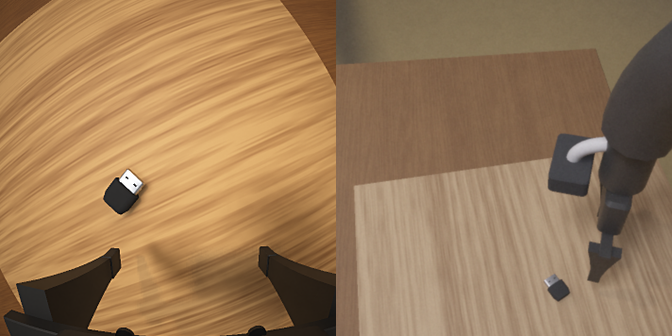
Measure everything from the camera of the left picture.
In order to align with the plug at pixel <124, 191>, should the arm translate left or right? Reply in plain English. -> Relative to the gripper, the plug at pixel <124, 191> is on the left.
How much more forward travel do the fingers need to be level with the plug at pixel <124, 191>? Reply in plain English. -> Along the gripper's pointing direction, the plug at pixel <124, 191> lies ahead of the fingertips by 2.9 centimeters.
